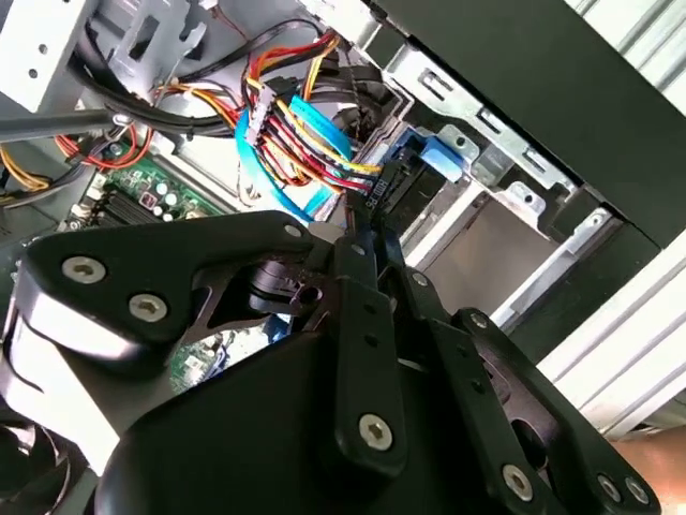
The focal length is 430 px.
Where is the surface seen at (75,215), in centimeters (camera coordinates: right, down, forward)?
(-20.1, -3.0, 31.8)

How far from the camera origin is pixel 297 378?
76mm

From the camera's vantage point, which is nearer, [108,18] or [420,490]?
[420,490]

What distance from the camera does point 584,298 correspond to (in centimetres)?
16.8

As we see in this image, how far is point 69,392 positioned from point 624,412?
1.551 feet

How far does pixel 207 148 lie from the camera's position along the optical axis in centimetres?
32.9

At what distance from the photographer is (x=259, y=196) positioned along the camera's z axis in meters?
0.33

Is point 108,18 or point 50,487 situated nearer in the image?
point 108,18

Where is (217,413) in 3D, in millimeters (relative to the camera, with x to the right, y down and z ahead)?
(-19, 24, 63)

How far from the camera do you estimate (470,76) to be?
0.14m

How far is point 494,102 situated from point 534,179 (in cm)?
4.0

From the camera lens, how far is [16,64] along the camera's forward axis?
6.27 inches

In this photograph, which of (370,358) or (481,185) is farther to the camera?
(481,185)

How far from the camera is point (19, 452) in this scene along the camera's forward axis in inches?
12.78

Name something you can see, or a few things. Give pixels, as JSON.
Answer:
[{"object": "flat blue ribbon", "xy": [323, 133]}]

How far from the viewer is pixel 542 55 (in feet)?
0.46
